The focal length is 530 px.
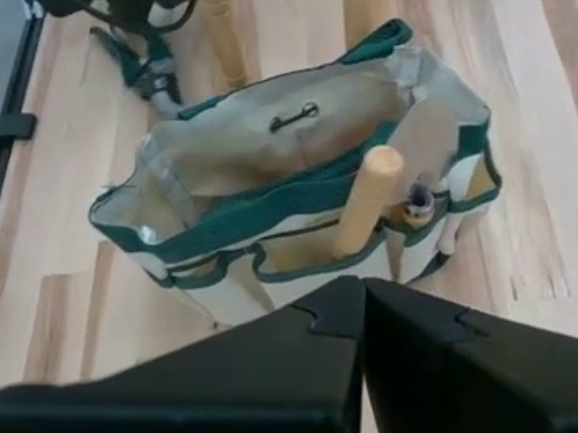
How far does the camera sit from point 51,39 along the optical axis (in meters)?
0.549

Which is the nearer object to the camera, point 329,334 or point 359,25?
point 329,334

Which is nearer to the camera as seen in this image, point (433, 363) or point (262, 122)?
point (433, 363)

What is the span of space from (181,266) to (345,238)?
85mm

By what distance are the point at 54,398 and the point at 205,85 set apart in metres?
0.475

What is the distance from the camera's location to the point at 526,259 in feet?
1.227

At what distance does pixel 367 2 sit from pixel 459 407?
29.1cm

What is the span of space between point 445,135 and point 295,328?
0.702 ft

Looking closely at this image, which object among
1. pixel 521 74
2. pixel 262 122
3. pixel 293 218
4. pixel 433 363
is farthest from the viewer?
pixel 521 74

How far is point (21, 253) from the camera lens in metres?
0.443

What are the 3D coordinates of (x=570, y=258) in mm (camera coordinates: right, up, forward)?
(202, -30, 369)

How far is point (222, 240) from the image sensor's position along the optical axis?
0.859 ft

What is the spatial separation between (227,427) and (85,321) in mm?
405

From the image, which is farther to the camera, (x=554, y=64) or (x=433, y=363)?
(x=554, y=64)

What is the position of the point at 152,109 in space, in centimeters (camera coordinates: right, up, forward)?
(-12.5, 9.8, 48.8)

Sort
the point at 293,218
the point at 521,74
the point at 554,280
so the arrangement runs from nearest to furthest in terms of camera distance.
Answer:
the point at 293,218, the point at 554,280, the point at 521,74

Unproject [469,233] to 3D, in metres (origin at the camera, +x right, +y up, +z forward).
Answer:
(0.135, -0.013, 0.389)

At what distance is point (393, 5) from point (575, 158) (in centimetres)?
22.5

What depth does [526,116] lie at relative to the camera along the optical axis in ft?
1.400

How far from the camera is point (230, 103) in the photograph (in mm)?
301

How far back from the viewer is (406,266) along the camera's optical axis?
0.996 feet

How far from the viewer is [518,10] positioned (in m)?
0.477

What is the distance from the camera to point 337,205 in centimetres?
26.2
